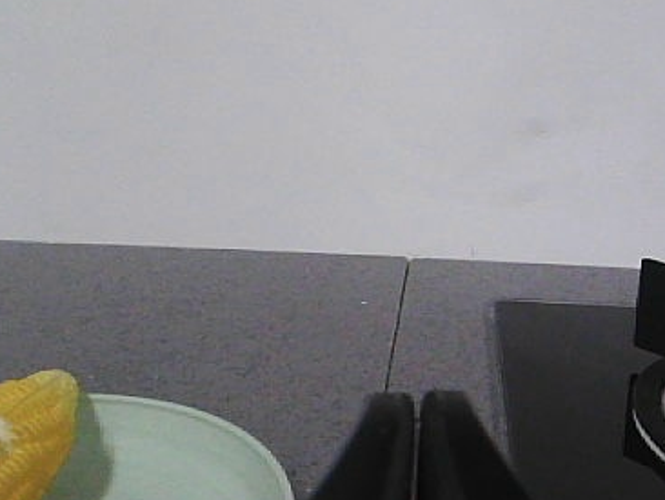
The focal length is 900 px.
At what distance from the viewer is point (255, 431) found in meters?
0.427

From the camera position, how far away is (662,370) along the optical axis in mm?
451

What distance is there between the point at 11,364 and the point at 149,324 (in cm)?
8.2

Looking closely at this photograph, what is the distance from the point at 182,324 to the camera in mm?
553

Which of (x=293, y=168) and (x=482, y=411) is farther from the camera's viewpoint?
(x=293, y=168)

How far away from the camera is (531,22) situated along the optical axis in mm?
622

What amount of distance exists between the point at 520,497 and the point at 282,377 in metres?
0.401

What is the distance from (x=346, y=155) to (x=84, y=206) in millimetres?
204

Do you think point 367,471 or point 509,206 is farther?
point 509,206

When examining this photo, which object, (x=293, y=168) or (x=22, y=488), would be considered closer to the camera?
(x=22, y=488)

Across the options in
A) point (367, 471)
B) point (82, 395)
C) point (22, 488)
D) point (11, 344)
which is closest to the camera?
point (367, 471)

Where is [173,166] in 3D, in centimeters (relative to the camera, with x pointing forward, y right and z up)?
(68.7, -11.8, 6.3)

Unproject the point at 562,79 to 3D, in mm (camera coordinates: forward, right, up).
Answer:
(630, 165, 123)

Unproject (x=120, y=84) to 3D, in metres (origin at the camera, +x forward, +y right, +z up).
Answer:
(0.673, -0.153, 0.121)

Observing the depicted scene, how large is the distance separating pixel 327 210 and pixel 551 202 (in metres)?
0.168

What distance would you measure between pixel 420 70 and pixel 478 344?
222 mm

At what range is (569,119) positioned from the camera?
2.091ft

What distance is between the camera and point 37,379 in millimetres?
370

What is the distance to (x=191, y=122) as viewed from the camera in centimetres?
67.5

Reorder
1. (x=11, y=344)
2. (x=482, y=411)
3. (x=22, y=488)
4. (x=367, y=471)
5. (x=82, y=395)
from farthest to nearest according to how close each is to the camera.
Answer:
(x=11, y=344), (x=482, y=411), (x=82, y=395), (x=22, y=488), (x=367, y=471)

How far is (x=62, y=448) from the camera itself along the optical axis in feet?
1.136

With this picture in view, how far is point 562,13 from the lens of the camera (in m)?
0.617

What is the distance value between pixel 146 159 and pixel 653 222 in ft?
1.254
